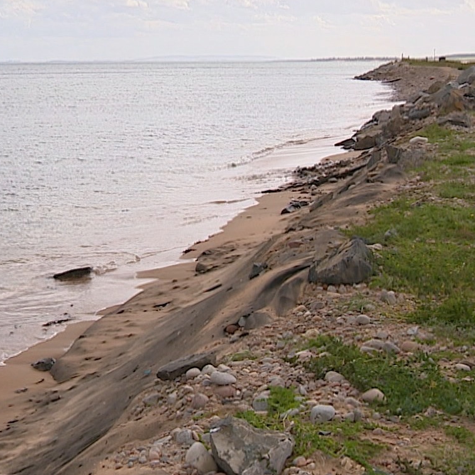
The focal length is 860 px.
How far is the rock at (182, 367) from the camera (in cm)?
574.2
